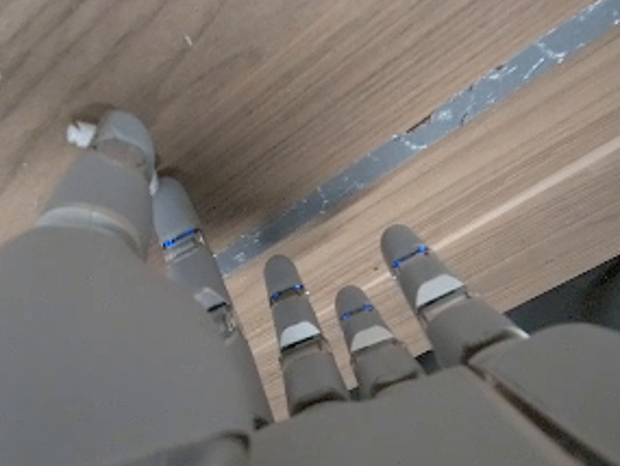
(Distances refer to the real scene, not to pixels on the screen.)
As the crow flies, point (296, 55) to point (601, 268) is 0.39 meters.
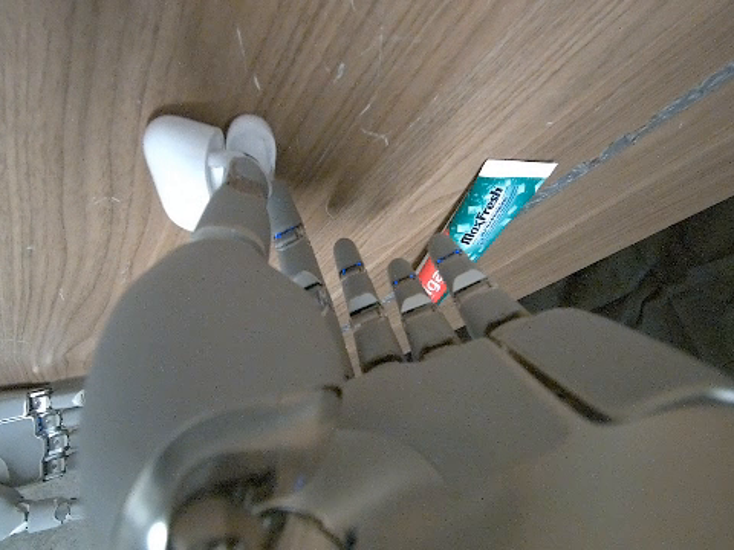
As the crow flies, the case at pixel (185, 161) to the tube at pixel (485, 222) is 0.21 meters.
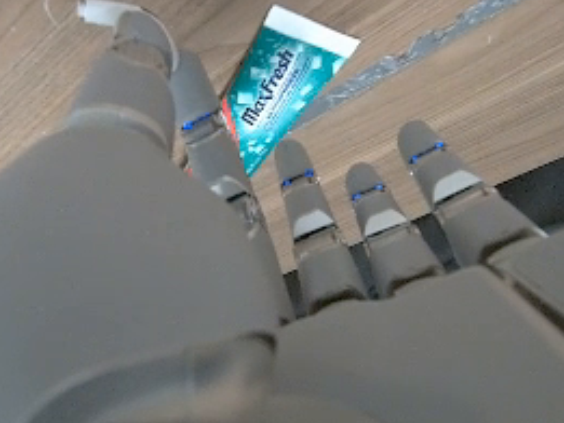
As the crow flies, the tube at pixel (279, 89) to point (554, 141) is 0.31 meters.
